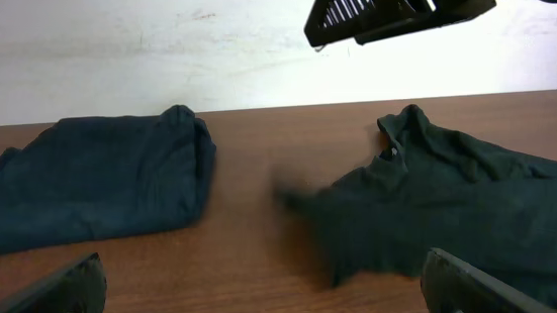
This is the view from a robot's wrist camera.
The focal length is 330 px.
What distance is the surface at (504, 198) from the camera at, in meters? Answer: 0.379 meters.
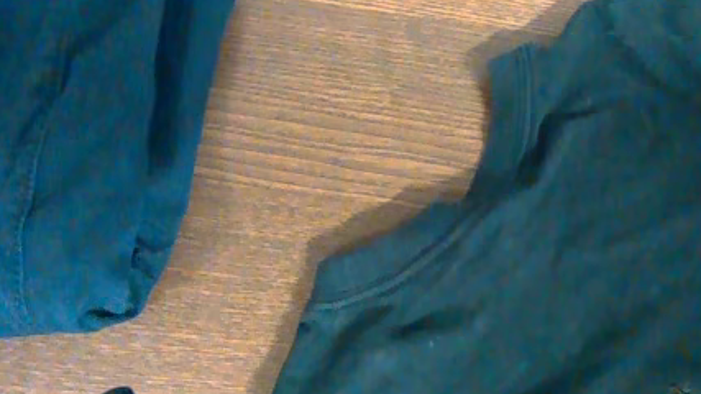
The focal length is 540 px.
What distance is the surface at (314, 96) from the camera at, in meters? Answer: 0.282 meters.
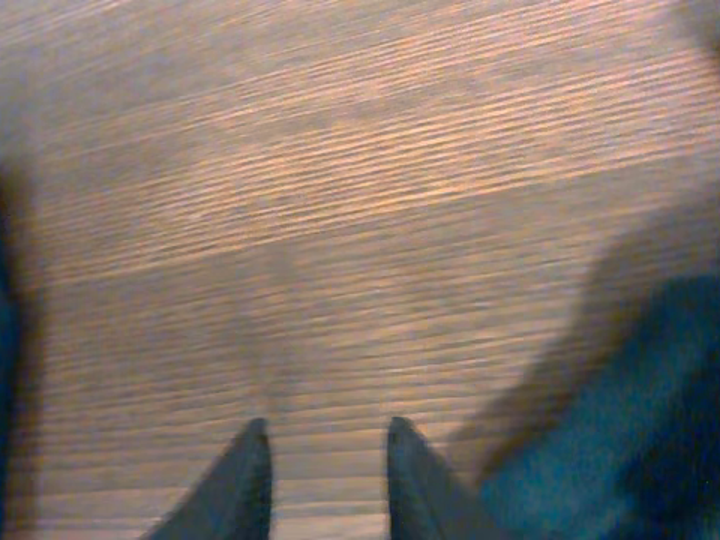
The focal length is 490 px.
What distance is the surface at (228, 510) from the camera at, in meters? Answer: 0.060 meters.
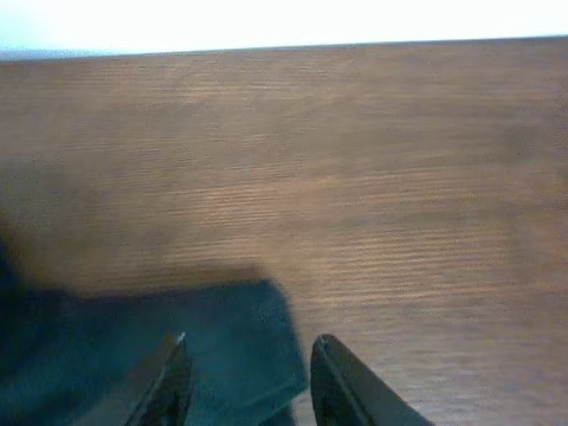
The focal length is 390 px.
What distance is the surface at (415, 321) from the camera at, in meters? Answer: 0.185 meters.
